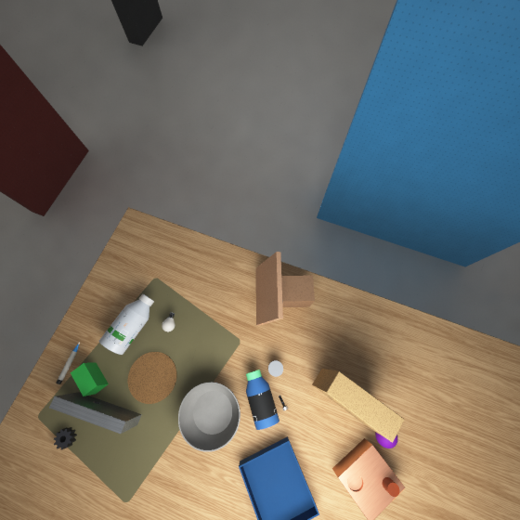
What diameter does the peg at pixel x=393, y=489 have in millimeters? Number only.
20
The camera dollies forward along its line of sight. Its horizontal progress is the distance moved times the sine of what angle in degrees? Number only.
19
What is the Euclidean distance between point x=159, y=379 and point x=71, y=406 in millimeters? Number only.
155
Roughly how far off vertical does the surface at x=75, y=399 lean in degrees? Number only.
2
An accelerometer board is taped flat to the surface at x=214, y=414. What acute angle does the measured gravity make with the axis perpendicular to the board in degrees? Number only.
0
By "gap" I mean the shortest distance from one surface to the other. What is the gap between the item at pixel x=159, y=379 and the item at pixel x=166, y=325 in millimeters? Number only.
45
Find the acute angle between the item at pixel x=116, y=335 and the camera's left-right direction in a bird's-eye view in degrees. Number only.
58
